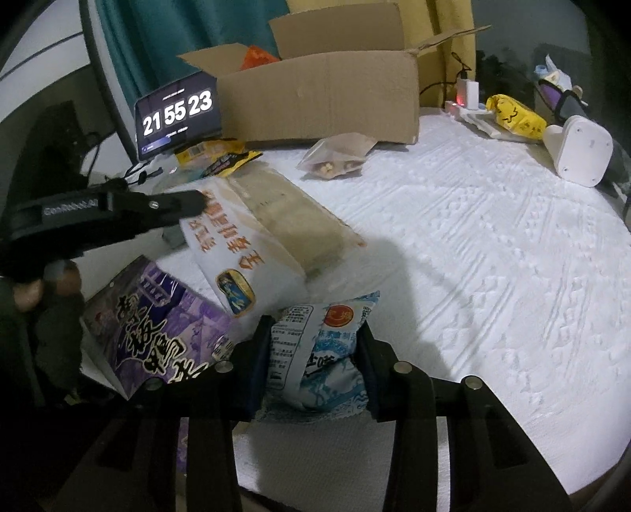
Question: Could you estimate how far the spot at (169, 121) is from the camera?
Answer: 41.5 cm.

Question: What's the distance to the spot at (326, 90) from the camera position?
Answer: 23.2 cm.

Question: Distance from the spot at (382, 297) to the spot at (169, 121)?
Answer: 56.2 cm.

